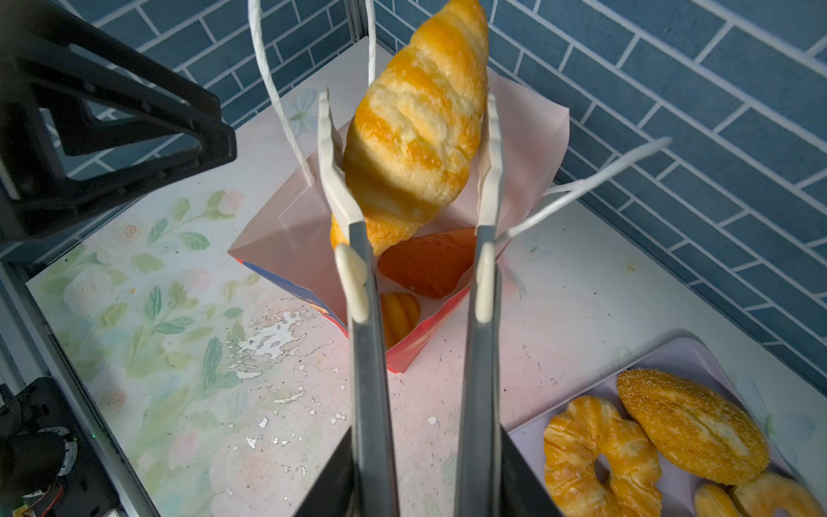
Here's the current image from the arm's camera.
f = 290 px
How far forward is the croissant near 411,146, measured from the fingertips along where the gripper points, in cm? Approximately 7.8 centimeters
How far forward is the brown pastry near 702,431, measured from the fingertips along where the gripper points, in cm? Approximately 15.2 centimeters
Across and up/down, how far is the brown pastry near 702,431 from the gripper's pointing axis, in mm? 322 millimeters right, 212 millimeters down
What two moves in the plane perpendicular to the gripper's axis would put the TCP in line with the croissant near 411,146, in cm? 0.2 centimeters left, 7.5 centimeters up
